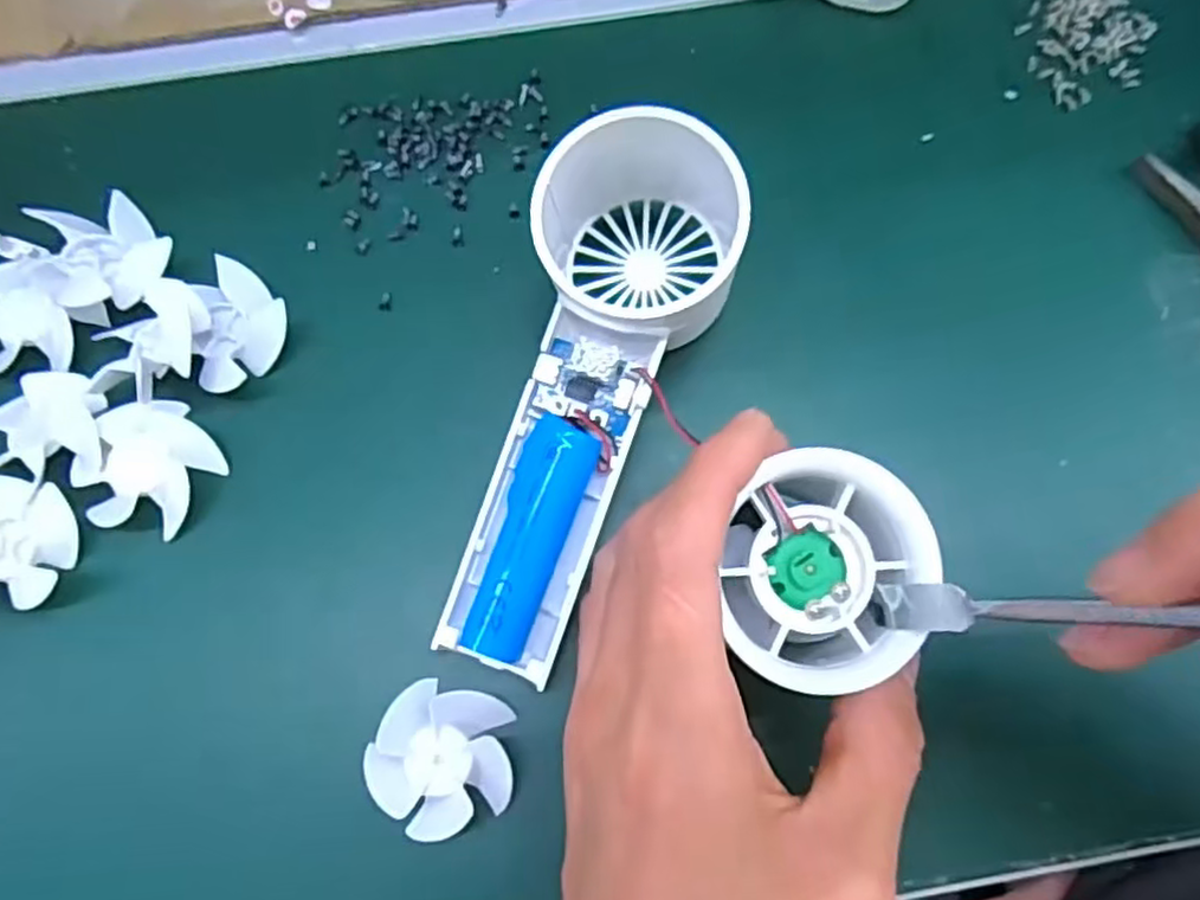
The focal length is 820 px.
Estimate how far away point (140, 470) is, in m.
0.24
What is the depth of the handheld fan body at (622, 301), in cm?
23.2
